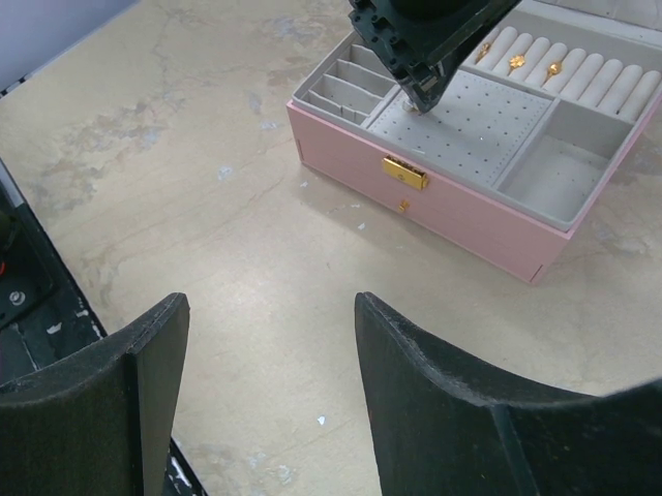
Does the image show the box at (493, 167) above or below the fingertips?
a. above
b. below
a
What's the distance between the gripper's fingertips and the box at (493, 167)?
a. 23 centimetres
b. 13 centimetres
a
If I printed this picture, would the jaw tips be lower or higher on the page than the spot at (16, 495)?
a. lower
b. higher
b
